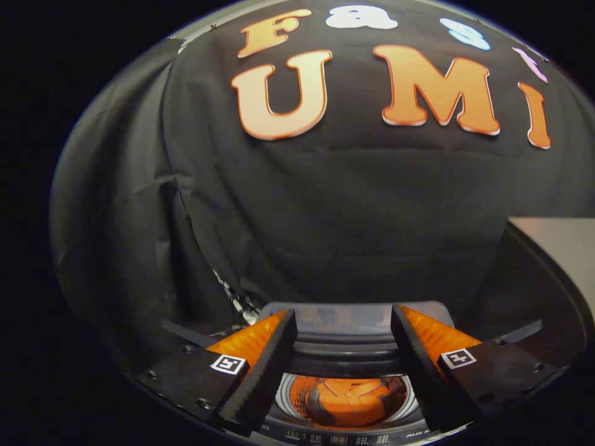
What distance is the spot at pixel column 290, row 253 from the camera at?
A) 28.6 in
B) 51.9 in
A
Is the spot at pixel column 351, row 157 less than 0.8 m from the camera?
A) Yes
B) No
A
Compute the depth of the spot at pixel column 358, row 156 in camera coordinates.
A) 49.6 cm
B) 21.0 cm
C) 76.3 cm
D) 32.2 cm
A
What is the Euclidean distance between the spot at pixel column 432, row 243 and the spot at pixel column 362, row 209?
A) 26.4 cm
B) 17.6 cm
A
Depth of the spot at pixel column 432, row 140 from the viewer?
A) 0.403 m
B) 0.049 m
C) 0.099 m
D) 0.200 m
A
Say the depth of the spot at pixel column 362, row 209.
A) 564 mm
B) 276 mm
A
